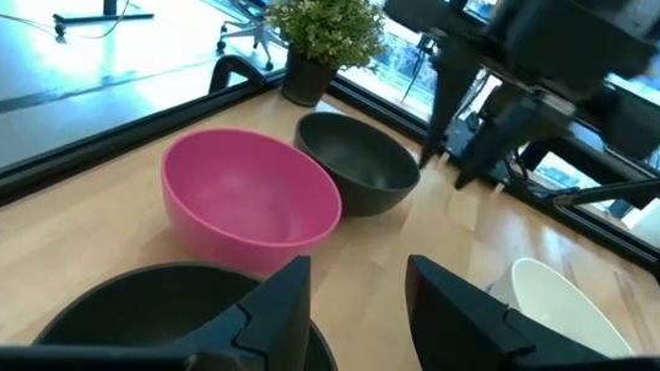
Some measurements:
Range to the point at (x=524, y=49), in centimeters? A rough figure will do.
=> 20
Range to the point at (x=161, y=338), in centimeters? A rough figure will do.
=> 24
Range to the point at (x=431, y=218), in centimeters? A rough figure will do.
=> 55
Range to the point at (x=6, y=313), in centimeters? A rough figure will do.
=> 25
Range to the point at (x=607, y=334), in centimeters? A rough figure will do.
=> 34
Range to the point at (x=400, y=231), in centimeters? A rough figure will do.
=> 50
